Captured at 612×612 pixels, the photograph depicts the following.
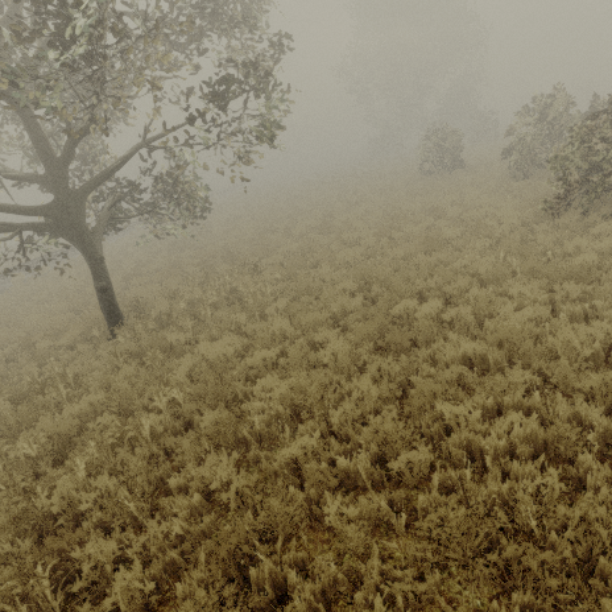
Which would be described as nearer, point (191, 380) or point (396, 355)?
point (396, 355)

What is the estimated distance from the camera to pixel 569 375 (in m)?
5.18

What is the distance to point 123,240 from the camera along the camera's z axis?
98.1ft

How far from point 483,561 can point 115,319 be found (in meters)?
10.4

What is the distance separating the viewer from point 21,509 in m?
5.97

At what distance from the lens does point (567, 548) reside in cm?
334

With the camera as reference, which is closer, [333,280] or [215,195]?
[333,280]

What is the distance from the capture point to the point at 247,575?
419 centimetres

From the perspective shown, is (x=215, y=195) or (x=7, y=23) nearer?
(x=7, y=23)

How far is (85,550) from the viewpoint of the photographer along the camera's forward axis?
464 centimetres

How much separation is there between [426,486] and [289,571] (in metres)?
1.74

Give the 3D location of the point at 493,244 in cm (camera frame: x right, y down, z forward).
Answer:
(514, -168, 1098)

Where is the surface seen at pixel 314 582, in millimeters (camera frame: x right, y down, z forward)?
(102, 2609, 4087)

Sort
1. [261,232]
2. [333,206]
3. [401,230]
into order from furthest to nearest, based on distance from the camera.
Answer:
[333,206] → [261,232] → [401,230]

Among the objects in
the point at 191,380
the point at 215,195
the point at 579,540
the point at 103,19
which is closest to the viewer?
the point at 579,540

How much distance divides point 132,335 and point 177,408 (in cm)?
390

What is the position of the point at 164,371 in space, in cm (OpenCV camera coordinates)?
(-274, 127, 870)

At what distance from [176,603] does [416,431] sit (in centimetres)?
305

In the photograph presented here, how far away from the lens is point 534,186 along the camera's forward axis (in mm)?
14635

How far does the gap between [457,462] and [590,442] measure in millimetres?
1438

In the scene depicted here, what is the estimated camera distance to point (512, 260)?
30.1ft

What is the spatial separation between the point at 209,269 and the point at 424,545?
43.9ft

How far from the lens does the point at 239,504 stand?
490 centimetres
